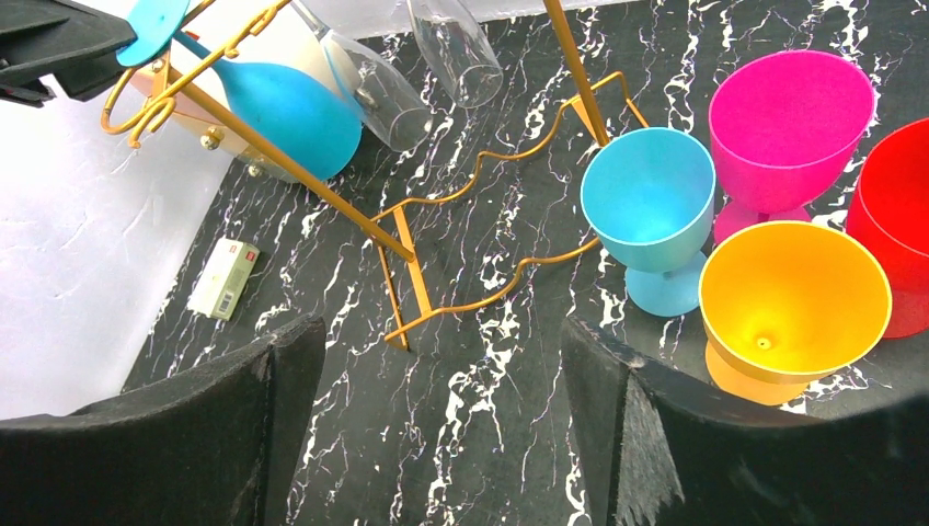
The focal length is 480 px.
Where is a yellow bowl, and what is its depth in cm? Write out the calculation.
Location: (794, 287)
Endpoints: (741, 231), (827, 374)
Apparent size = √((827 − 741)² + (374 − 231)²) = 167 px
Real size ≈ 9.6 cm
Distance = focal length × real size ÷ apparent size = 480 × 9.6 ÷ 167 = 27.6 cm
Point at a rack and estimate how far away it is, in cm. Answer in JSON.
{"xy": [172, 82], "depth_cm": 28.4}
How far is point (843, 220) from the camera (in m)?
0.390
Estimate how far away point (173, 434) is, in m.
0.070
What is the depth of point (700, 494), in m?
0.064
